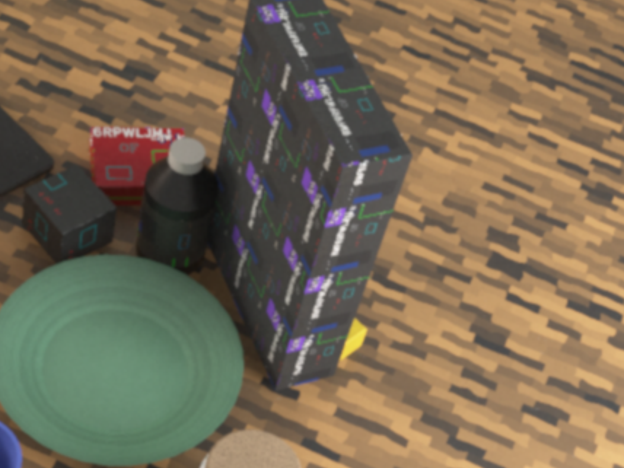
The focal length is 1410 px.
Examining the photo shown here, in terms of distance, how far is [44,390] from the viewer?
3.869 feet

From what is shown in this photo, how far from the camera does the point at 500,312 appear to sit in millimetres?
1332

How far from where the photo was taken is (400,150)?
1.03 metres

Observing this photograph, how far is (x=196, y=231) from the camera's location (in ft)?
4.08

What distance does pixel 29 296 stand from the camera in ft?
4.00

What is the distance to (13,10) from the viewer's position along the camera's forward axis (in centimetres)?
146.6

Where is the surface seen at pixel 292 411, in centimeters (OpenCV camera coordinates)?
(-1.7, 15.4, 121.7)

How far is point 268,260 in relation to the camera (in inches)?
46.38

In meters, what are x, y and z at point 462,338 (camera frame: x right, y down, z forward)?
(0.139, 0.097, 1.303)

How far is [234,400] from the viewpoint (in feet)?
3.89

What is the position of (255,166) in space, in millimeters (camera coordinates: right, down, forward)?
(-46, -55, 1164)

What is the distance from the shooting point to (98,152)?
52.25 inches
